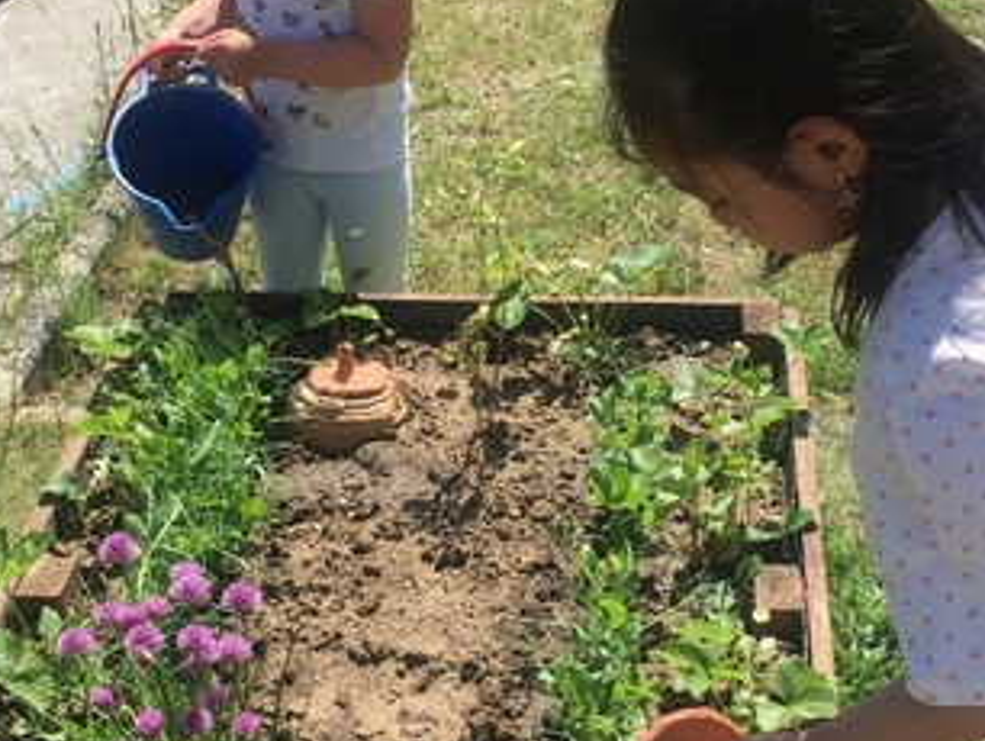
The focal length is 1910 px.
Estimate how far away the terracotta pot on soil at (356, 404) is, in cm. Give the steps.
Edges: (302, 442), (389, 370)
True size ≈ 17.8 cm
Apparent size = √((389 − 302)² + (442 − 370)²) = 113 px
Depth = focal length × true size ÷ apparent size = 1910 × 17.8 ÷ 113 = 300.9 cm
